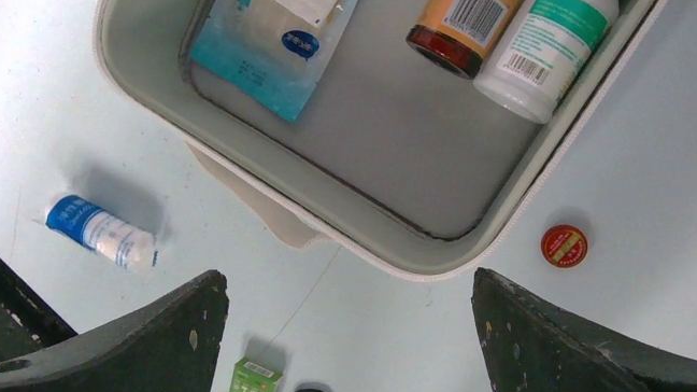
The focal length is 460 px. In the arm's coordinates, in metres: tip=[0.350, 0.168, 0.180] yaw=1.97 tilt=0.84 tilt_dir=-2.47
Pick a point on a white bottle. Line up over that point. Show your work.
White bottle: at (566, 15)
Going straight down, the gripper lands at: (405, 240)
Gap right in the image ≈ 0.077 m
Gap up in the image ≈ 0.112 m
Image right, in the arm's axes = (cos(yaw), sin(yaw)) = (cos(1.97), sin(1.97)) = (-0.389, 0.921)
Image up, in the arm's axes = (-sin(yaw), cos(yaw)) = (-0.921, -0.389)
Move = gap right × image right + gap up × image up = 0.077 × (-0.389, 0.921) + 0.112 × (-0.921, -0.389) = (-0.133, 0.027) m
Goal = tip + move = (0.350, 0.168) + (-0.133, 0.027) = (0.217, 0.195) m
Length of the move = √((-0.133)² + 0.027²) = 0.136 m
Lined up already (within 0.02 m)? 0.136 ≥ 0.02, so no
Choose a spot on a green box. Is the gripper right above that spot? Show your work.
Green box: at (256, 379)
Going straight down, the gripper lands at: (405, 240)
Gap right in the image ≈ -0.117 m
Gap up in the image ≈ -0.112 m
Image right, in the arm's axes = (cos(yaw), sin(yaw)) = (cos(1.97), sin(1.97)) = (-0.389, 0.921)
Image up, in the arm's axes = (-sin(yaw), cos(yaw)) = (-0.921, -0.389)
Move = gap right × image right + gap up × image up = -0.117 × (-0.389, 0.921) + (-0.112) × (-0.921, -0.389) = (0.149, -0.064) m
Goal = tip + move = (0.350, 0.168) + (0.149, -0.064) = (0.499, 0.104) m
Length of the move = √(0.149² + (-0.064)²) = 0.162 m
Lined up (within 0.02 m)? 0.162 ≥ 0.02, so no
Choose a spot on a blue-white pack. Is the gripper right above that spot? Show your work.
Blue-white pack: at (259, 45)
Going straight down, the gripper lands at: (405, 240)
Gap right in the image ≈ -0.106 m
Gap up in the image ≈ 0.123 m
Image right, in the arm's axes = (cos(yaw), sin(yaw)) = (cos(1.97), sin(1.97)) = (-0.389, 0.921)
Image up, in the arm's axes = (-sin(yaw), cos(yaw)) = (-0.921, -0.389)
Move = gap right × image right + gap up × image up = -0.106 × (-0.389, 0.921) + 0.123 × (-0.921, -0.389) = (-0.072, -0.145) m
Goal = tip + move = (0.350, 0.168) + (-0.072, -0.145) = (0.278, 0.023) m
Length of the move = √((-0.072)² + (-0.145)²) = 0.162 m
Lined up (within 0.02 m)? 0.162 ≥ 0.02, so no
